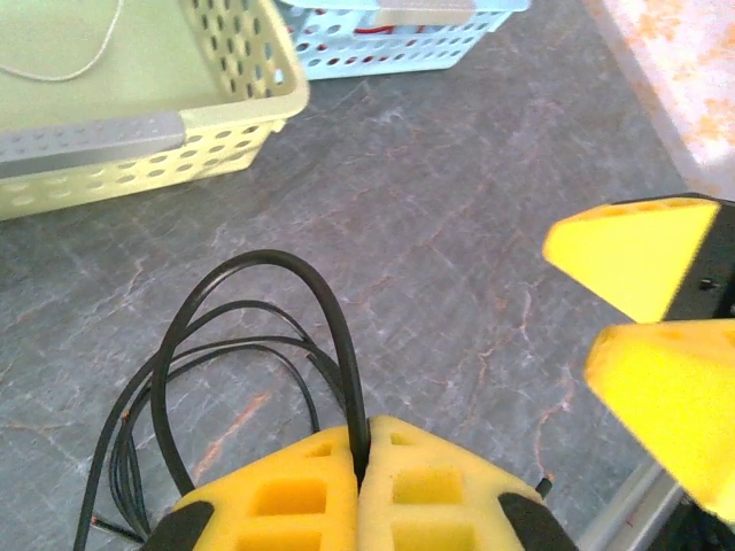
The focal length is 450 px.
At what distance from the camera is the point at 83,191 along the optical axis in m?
0.215

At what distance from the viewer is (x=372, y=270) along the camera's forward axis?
298 millimetres

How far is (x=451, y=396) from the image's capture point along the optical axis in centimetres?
29.7

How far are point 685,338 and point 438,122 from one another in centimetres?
30.3

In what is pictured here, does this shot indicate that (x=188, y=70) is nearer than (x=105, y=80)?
No

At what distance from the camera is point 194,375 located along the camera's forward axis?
9.19 inches

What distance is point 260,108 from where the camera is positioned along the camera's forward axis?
198 mm

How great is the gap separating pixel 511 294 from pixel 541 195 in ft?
0.350

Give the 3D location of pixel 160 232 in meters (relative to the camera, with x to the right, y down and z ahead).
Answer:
(-0.110, -0.024, 0.246)

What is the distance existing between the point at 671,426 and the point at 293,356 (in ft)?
0.647

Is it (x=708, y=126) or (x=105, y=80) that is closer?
(x=105, y=80)

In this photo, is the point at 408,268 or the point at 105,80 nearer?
the point at 105,80

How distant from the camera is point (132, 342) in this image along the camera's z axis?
0.225 metres

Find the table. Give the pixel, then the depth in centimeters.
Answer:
(459, 229), 34.1 centimeters

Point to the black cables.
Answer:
[260, 346]

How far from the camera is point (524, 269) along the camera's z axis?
1.178 ft

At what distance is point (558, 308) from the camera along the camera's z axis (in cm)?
36.3

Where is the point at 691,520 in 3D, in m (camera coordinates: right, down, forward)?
(0.258, 0.191, 0.351)

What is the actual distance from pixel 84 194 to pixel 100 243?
26mm
